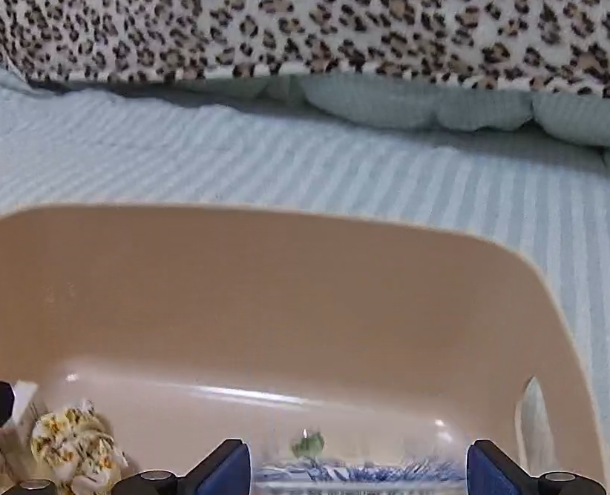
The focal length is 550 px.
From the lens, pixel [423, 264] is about 10.6 inches away.
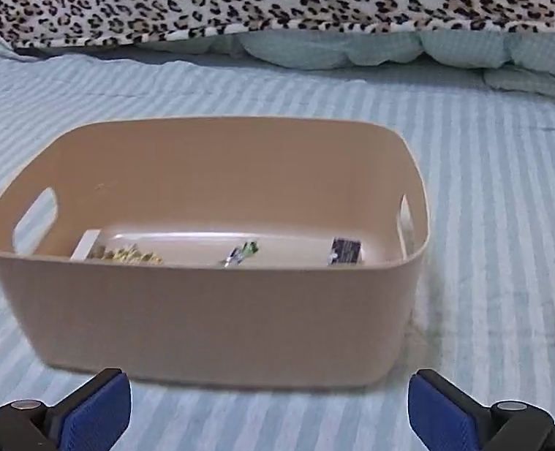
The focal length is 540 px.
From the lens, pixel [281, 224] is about 19.9 inches away.
